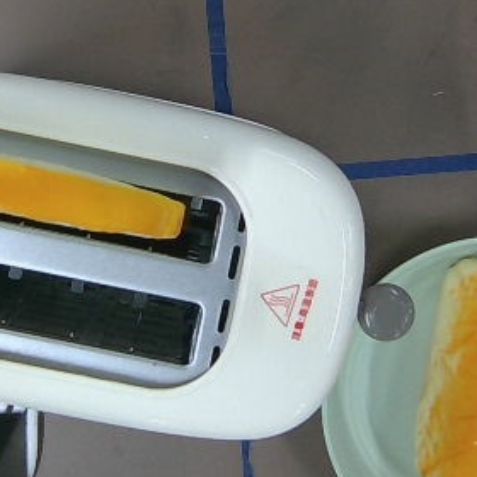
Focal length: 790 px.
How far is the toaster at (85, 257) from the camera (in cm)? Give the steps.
True size ≈ 13.1 cm
Edges: (57, 412), (117, 92)
Size in the image = sqrt((117 - 57)^2 + (412 - 92)^2) = 326 px
Distance = focal length * true size / size in the image = 790 * 13.1 / 326 = 31.7 cm
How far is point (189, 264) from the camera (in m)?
0.318
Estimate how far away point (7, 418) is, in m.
0.138
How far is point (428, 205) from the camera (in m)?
0.475
